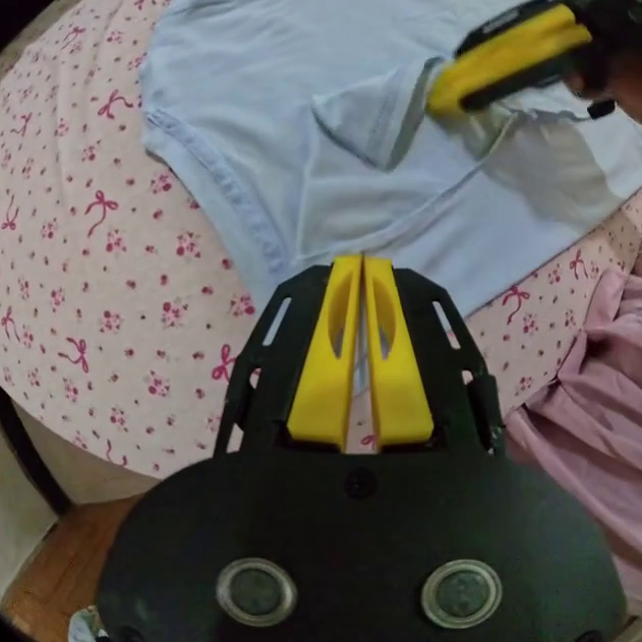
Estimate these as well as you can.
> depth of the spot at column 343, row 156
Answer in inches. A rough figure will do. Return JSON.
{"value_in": 6}
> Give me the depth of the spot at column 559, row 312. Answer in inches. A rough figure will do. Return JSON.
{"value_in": 7}
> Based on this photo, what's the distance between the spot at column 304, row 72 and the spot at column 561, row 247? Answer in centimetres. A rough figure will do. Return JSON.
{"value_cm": 24}
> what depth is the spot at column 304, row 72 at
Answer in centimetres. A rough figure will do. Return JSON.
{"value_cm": 14}
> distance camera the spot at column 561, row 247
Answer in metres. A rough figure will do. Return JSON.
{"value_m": 0.18}
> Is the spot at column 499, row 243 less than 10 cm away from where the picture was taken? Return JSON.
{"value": false}
